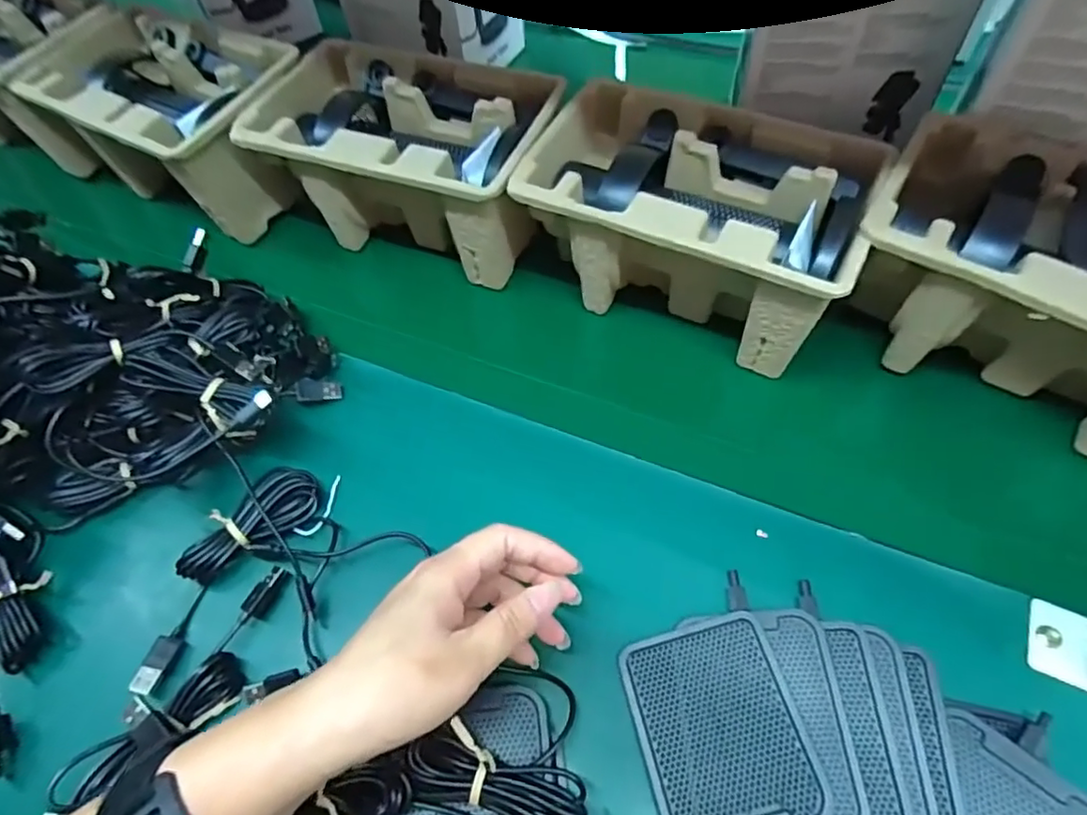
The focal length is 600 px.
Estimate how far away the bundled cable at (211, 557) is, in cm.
36.1
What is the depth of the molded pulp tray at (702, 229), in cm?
43.5
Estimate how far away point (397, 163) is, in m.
0.435
